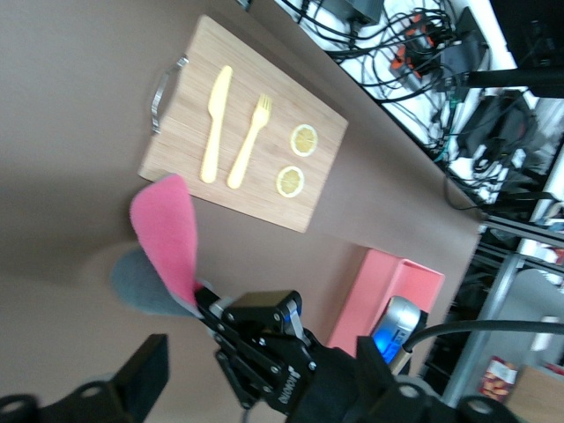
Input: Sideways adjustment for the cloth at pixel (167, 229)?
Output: About 0.139 metres to the left, I think.
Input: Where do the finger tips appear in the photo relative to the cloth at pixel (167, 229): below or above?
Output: The finger tips appear below the cloth at pixel (167, 229) in the photo.
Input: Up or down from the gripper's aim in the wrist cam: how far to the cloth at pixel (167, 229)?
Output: Looks like 0.020 metres up.
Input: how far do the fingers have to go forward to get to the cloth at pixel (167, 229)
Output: Roughly 0.272 metres.
